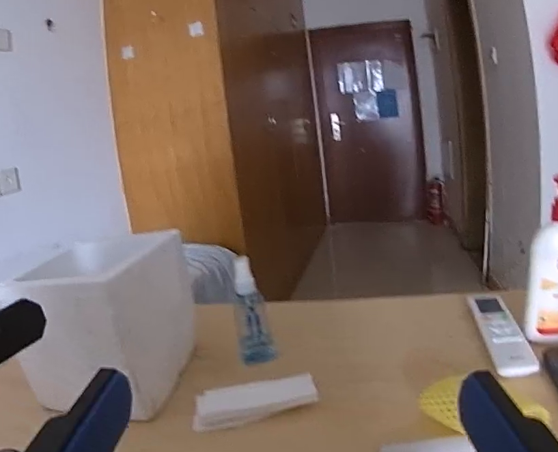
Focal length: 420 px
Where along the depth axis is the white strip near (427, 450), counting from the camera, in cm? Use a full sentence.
The distance between the lens and the white strip near (427, 450) is 28.8 cm.
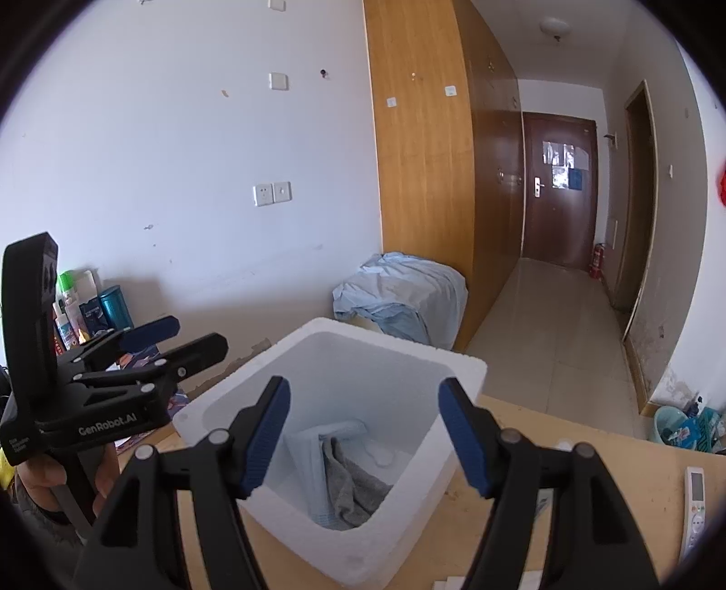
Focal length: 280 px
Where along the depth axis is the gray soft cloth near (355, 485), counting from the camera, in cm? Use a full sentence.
The distance between the lens and the gray soft cloth near (355, 485) is 20.9 cm.
